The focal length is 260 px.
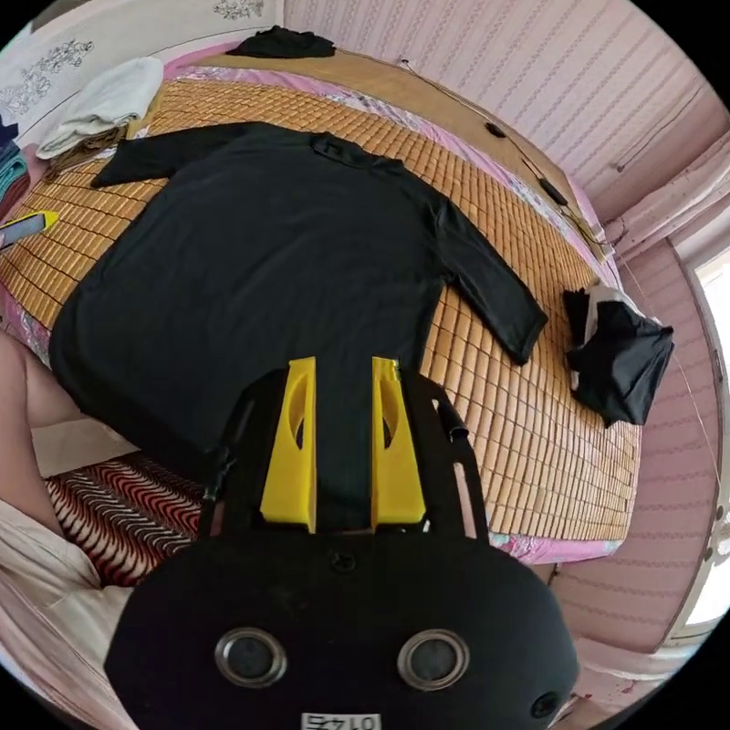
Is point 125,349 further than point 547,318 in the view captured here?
No

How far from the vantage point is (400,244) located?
1.539ft

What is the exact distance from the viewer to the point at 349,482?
33.4 centimetres

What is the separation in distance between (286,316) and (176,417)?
0.695 ft

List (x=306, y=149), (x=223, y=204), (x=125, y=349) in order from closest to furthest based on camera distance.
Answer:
1. (x=125, y=349)
2. (x=223, y=204)
3. (x=306, y=149)

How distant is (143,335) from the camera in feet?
0.916

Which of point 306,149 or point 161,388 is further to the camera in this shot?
point 306,149

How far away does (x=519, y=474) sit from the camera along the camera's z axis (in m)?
0.429

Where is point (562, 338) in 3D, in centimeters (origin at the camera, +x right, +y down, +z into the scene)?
(53.9, -7.0, 58.3)

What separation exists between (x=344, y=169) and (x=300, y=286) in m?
0.352

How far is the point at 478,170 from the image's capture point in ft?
2.345

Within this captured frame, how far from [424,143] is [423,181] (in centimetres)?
30.1

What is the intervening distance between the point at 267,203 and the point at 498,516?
0.719 meters

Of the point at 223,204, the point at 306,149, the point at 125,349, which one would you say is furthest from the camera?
the point at 306,149

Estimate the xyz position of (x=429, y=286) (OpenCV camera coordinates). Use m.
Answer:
(0.120, -0.143, 0.456)

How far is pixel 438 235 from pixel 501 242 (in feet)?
0.783

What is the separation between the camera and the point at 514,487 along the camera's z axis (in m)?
0.418

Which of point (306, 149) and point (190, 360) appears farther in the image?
point (306, 149)

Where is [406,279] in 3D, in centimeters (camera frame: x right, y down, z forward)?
(7.6, -15.3, 44.6)

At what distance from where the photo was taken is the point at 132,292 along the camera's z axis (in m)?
0.282

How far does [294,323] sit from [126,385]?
0.263m

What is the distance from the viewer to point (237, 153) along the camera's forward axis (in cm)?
40.7

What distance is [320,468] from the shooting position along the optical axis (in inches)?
12.85
